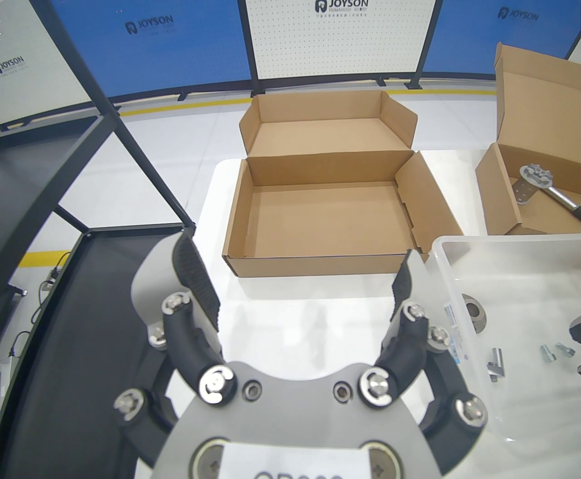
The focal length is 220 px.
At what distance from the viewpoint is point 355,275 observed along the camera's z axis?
1.052ft

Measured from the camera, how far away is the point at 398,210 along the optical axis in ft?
1.270

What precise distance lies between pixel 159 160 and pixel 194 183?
0.301 m

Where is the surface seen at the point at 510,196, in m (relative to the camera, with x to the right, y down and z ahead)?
(0.341, -0.067, 0.307)

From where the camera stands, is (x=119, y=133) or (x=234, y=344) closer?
(x=234, y=344)

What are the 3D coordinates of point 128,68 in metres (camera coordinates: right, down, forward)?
(-1.037, -1.131, 1.330)

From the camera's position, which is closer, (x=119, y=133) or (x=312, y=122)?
(x=119, y=133)

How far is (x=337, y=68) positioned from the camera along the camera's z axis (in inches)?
58.17

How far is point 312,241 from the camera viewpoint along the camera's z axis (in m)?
0.358

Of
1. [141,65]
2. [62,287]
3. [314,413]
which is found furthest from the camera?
[141,65]

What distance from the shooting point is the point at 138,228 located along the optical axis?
643 mm

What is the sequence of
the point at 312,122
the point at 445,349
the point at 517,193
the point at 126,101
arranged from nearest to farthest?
the point at 445,349, the point at 517,193, the point at 312,122, the point at 126,101

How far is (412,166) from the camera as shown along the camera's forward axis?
14.75 inches

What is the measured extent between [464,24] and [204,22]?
1708mm

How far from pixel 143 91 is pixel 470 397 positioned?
6.764 ft

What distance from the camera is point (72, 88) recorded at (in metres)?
1.342

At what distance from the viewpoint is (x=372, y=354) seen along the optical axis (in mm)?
267

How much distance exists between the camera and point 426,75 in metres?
1.556

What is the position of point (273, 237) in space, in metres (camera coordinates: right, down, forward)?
(-0.021, -0.007, 0.366)

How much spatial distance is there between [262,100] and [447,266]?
47.7 centimetres

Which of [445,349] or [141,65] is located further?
[141,65]

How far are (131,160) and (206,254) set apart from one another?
4.218 feet

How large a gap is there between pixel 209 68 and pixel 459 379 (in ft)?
6.162
